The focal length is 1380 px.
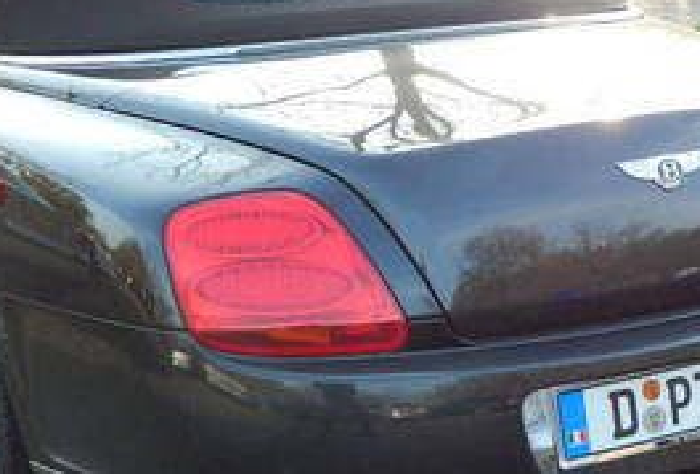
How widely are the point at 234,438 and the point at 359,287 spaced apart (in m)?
0.30

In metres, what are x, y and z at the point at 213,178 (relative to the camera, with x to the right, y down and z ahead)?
(-0.22, -0.09, 2.25)

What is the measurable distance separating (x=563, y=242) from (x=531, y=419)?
0.29m

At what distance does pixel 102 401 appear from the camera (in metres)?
2.33

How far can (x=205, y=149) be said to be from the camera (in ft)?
7.68

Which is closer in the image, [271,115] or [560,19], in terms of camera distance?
[271,115]

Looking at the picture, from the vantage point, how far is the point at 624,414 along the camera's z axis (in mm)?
2238

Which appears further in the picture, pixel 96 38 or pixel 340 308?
pixel 96 38

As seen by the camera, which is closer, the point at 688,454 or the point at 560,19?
the point at 688,454

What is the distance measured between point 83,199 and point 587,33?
4.17 ft

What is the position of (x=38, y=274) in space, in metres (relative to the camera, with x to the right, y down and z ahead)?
(-0.54, 0.06, 2.45)

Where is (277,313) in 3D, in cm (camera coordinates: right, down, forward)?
(-11, 12, 216)

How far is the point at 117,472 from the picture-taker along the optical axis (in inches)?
92.0

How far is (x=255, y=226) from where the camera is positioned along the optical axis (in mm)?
2189

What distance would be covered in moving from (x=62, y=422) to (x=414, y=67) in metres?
0.95

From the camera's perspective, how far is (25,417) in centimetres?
253

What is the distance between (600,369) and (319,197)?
1.73 ft

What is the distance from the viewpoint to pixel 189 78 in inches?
106

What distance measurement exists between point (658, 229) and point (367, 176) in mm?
500

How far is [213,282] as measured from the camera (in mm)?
2175

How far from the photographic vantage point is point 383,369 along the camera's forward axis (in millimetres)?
2140
